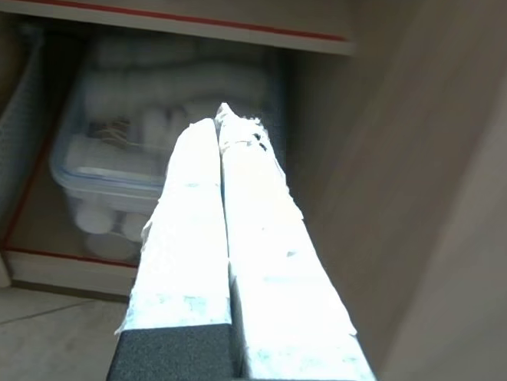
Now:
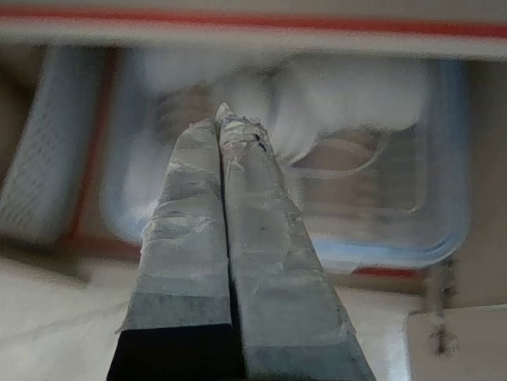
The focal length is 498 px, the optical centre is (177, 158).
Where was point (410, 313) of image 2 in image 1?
hidden
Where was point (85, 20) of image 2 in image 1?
[75, 8]
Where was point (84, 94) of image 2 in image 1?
[33, 133]
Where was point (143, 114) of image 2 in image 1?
[84, 124]
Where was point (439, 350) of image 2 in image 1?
hidden
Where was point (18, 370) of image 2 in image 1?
out of view
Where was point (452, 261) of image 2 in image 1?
hidden
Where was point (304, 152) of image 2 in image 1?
hidden
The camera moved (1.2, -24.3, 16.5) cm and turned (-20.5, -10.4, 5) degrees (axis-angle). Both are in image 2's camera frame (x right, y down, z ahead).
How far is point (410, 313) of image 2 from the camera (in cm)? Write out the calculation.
Same point in image 1: hidden, so can't triangulate
Depth ≈ 58.1 cm
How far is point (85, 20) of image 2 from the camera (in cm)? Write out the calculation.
Same point in image 1: (75, 8)
Lens distortion: small
With the camera's turn undone = (75, 8) rotated by (20.5, 10.4, -5) degrees = (134, -205)
Disparity in y = -205 − 20 = -225 px
Pixels from centre = -205 − 158 = -363 px
Depth = (focal length × move down − pixels from centre × move ahead) / disparity = (498 × (-24.3) − (-363) × 16.5) / (-225) = (-12101.4 − (-5989.5)) / (-225) = -6111.9 / (-225) = 27.2 cm
